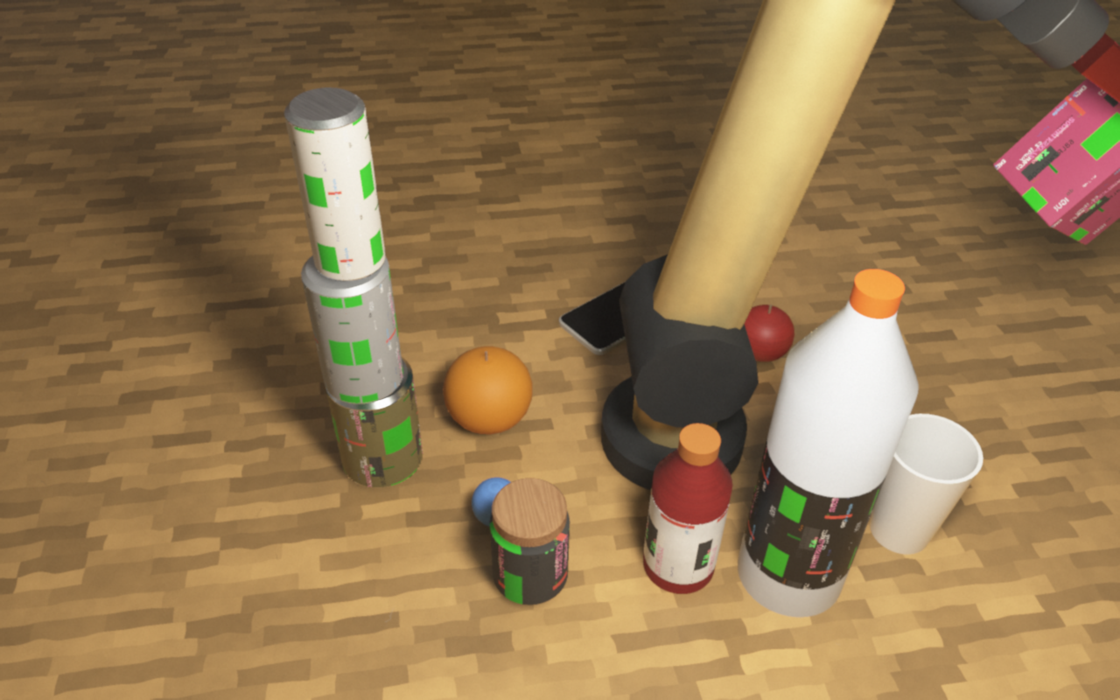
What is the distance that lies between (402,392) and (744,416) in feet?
1.044

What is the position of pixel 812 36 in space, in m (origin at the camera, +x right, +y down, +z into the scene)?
(0.159, -0.197, 0.599)

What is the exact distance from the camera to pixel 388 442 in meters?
0.821

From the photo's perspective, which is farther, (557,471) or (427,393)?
(427,393)

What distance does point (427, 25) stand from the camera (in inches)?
61.68

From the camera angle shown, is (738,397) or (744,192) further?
(738,397)

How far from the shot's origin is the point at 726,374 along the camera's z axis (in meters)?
0.773

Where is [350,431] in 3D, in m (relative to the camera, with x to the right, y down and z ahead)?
(-0.178, 0.070, 0.810)

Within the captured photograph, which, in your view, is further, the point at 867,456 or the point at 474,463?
the point at 474,463

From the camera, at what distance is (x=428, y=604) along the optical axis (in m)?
0.776

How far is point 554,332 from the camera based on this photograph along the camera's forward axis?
1021 mm

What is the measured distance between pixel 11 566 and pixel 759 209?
2.207 feet

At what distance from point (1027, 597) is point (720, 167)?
17.52 inches

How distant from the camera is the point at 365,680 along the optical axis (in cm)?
72.7

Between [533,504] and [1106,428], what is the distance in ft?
1.932

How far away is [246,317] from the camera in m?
1.031

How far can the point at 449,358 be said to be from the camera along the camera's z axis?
0.988m
